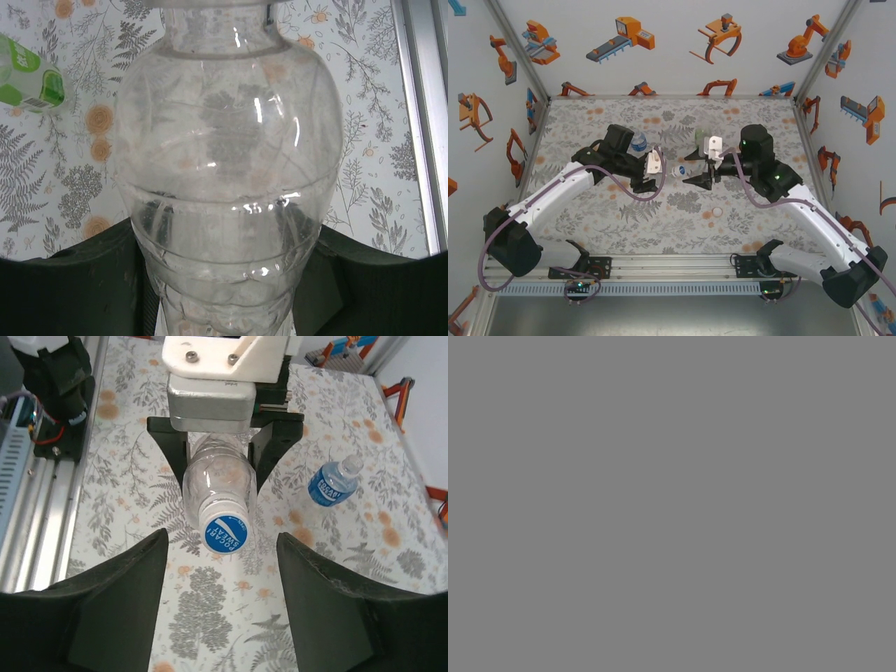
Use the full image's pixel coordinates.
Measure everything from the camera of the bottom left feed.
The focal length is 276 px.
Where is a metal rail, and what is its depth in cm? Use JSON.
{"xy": [28, 511], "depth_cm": 41.2}
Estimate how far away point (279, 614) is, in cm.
42.7
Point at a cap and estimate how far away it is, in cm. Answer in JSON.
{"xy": [226, 526], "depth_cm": 15.7}
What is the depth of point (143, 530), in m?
0.439
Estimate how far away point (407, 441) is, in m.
0.703
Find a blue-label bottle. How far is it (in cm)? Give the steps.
Position in the image: (330, 483)
Opposite edges: (315, 502), (358, 458)
Span in the image = √((358 - 315)² + (502 - 458)²) = 62 px
Real span ≈ 9.2 cm
Depth = focal length · real span / span in the image = 276 · 9.2 / 62 = 41.0 cm
